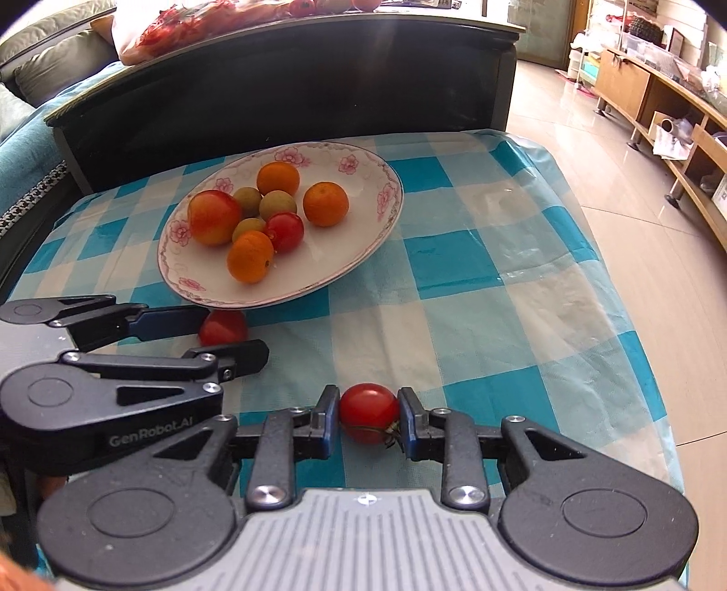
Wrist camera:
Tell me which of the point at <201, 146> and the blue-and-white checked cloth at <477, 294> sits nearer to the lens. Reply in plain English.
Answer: The blue-and-white checked cloth at <477, 294> is in front.
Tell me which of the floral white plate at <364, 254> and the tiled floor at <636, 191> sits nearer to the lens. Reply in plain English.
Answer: The floral white plate is in front.
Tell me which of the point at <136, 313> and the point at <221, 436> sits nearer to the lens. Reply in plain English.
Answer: The point at <221, 436> is in front.
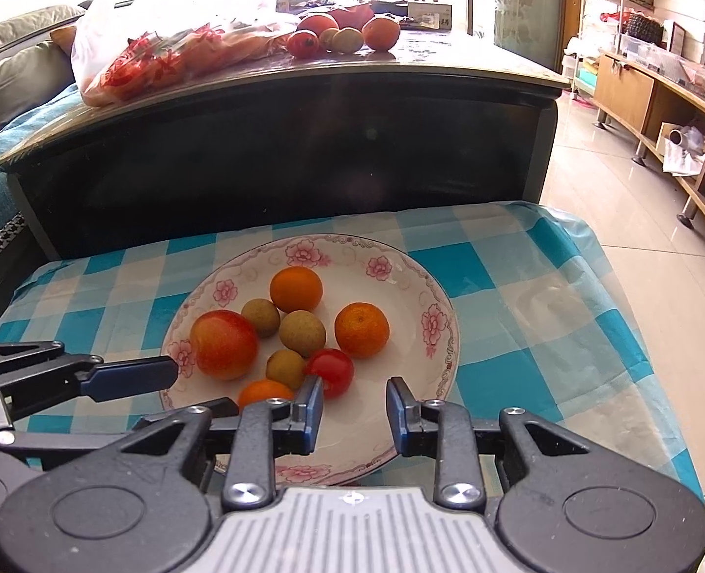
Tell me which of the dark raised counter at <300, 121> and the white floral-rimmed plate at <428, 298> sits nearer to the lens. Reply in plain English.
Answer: The white floral-rimmed plate is in front.
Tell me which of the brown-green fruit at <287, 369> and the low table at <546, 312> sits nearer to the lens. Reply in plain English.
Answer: The brown-green fruit is in front.
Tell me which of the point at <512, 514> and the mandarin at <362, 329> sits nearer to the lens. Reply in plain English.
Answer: The point at <512, 514> is in front.
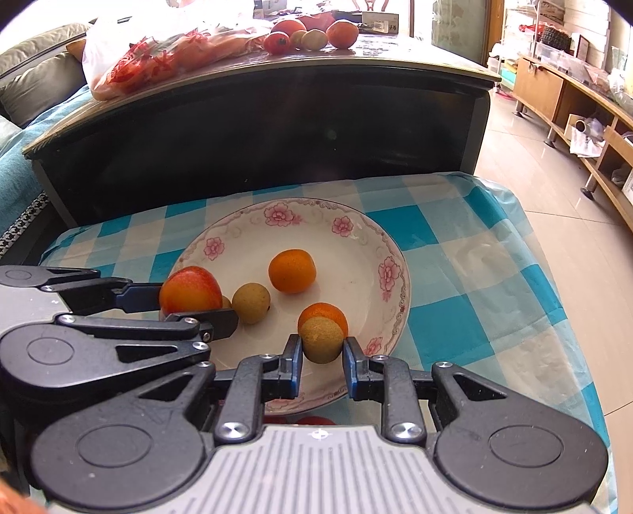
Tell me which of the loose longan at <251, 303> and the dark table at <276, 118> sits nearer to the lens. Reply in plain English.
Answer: The loose longan is in front.
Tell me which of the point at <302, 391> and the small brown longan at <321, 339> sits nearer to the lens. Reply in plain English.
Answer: The small brown longan at <321, 339> is in front.
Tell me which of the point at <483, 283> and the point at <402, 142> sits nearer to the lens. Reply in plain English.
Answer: The point at <483, 283> is in front.
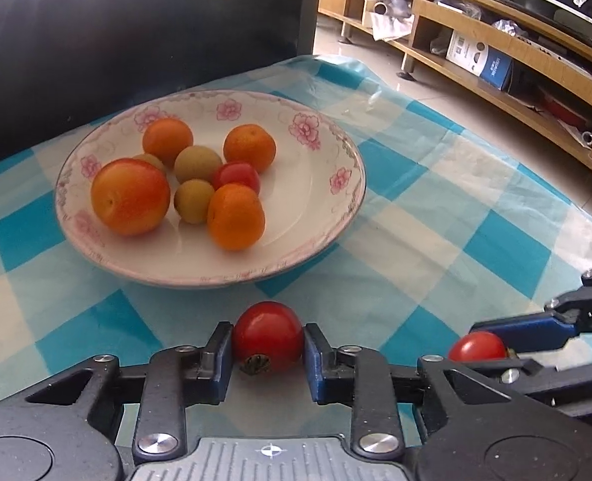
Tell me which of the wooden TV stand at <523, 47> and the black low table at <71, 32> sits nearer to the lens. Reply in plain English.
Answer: The black low table is in front.
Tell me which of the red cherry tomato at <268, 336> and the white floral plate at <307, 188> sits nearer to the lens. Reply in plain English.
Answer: The red cherry tomato is in front.
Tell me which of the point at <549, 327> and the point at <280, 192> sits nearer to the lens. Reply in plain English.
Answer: The point at <549, 327> is in front.
